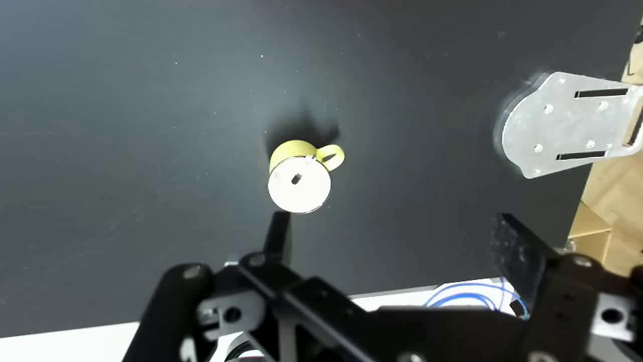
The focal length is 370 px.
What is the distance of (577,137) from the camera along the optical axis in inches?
25.63

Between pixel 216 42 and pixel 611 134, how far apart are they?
689 mm

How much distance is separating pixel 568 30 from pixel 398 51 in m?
0.277

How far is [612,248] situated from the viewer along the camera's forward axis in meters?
1.921

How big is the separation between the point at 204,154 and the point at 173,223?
144 millimetres

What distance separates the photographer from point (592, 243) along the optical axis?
1201 millimetres

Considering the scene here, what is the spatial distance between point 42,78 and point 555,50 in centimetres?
76.6

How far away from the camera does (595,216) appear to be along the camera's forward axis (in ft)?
3.982

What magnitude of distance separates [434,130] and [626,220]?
1.817 m

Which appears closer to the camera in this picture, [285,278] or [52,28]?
[285,278]

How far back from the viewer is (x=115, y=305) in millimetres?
703

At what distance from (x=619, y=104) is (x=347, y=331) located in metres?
0.767

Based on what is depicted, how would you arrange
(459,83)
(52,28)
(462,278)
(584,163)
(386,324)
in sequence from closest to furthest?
(386,324), (52,28), (459,83), (584,163), (462,278)

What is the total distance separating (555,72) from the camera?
589 millimetres

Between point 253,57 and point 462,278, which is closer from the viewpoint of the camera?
point 253,57

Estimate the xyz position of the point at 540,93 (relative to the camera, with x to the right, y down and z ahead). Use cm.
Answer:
(35.3, -14.6, 60.0)

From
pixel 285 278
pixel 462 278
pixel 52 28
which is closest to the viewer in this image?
pixel 285 278

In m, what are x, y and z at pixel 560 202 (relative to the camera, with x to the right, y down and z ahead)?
(0.474, 0.039, 0.737)

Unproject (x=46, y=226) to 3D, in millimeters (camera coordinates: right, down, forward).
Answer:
(-455, 72, 607)

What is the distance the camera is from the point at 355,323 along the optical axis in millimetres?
82

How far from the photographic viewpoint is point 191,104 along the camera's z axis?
55.1 centimetres

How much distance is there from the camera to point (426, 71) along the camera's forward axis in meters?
0.579

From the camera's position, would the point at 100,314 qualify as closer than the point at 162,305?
No
